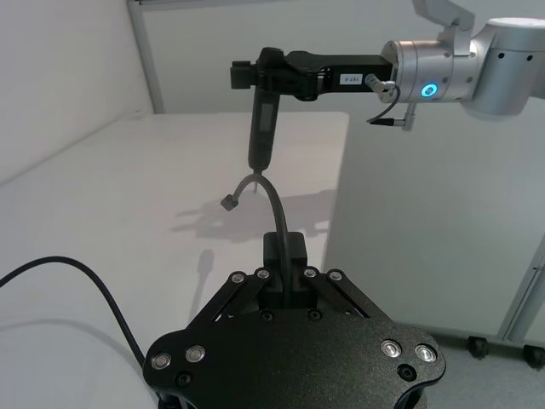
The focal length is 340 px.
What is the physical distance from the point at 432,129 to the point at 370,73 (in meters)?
0.488

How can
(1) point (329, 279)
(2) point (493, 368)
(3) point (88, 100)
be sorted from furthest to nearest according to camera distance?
(2) point (493, 368) → (3) point (88, 100) → (1) point (329, 279)

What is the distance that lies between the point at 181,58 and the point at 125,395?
2.406ft

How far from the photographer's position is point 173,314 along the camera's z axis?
0.269m

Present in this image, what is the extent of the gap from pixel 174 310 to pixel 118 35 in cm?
69.1

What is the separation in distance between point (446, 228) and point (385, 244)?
151 millimetres

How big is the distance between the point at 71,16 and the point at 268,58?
0.518m

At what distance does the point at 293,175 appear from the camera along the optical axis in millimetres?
457

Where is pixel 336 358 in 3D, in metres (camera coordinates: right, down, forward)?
(0.019, 0.045, 0.097)

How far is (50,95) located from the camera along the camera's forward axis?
57.4cm

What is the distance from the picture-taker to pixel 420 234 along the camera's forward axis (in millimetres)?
834

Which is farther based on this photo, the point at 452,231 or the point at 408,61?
the point at 452,231

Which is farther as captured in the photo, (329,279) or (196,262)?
(196,262)

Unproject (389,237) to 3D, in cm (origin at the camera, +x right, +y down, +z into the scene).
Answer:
(30.3, 8.1, 86.1)

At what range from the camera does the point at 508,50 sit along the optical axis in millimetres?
289

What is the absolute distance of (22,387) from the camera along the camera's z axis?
8.67 inches

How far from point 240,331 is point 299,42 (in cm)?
69.5

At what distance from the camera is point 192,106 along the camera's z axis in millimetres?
822

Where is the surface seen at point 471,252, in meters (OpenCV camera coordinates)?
(0.493, 0.116, 0.821)

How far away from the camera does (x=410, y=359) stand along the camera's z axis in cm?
9.6

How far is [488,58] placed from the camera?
0.302 m

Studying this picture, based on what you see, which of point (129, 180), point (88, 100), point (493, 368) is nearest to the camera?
point (129, 180)

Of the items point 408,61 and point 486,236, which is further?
point 486,236
